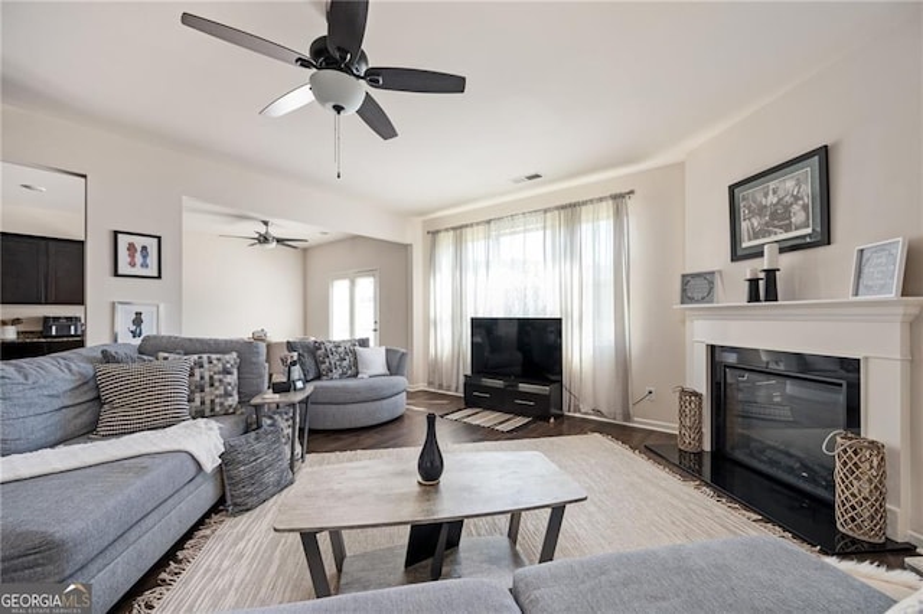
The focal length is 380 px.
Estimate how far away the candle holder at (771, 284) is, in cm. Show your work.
Edges: (770, 268), (770, 301)
Physical span ≈ 22.8 cm
Apparent span = 301 - 268 = 33 px
Depth = focal length * physical span / apparent span = 380 * 22.8 / 33 = 262.5 cm
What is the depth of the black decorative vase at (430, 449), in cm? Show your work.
Edges: (430, 412), (430, 486)
Physical span ≈ 30.7 cm
Apparent span = 486 - 412 = 74 px
Depth = focal length * physical span / apparent span = 380 * 30.7 / 74 = 157.6 cm
